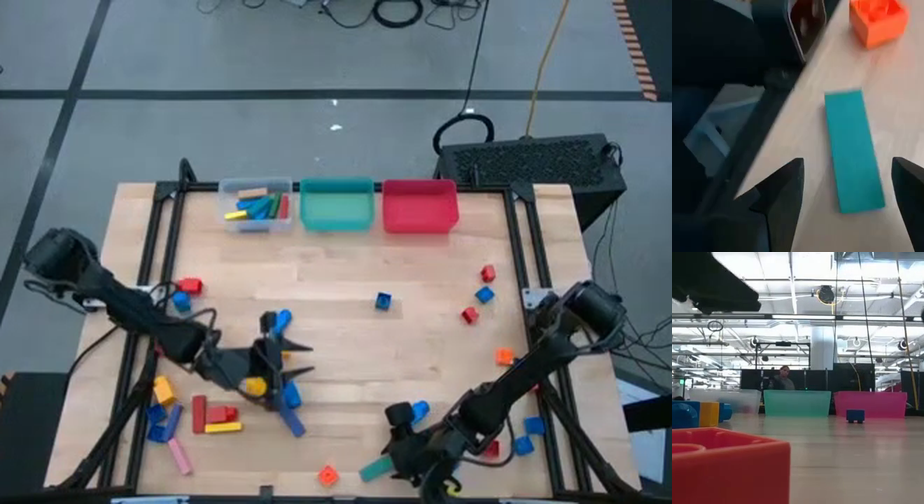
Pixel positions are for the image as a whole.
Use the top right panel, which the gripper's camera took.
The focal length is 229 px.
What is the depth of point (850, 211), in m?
0.120
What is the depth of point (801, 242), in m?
0.123
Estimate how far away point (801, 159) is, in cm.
10.5
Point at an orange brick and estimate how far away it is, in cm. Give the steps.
Position in the image: (879, 19)
Endpoints: (852, 25), (906, 25)
Size in the image = 906 - 852 = 54 px
Physical size ≈ 3.9 cm
Distance from the camera = focal length * physical size / size in the image = 229 * 3.9 / 54 = 16.5 cm
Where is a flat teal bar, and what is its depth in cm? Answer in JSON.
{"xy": [854, 150], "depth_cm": 12.9}
